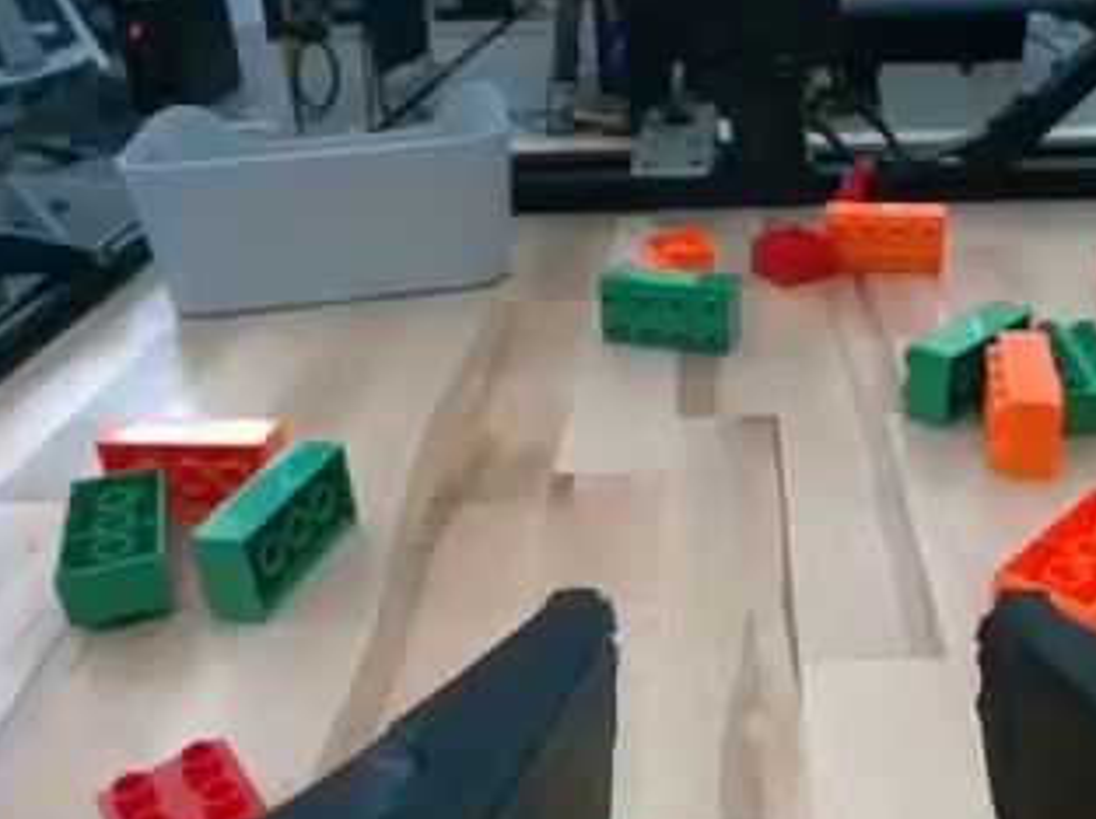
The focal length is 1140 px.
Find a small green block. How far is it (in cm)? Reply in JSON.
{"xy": [113, 565], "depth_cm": 35.1}
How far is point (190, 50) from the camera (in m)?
4.488
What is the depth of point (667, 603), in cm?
36.3
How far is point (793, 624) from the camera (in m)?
0.351
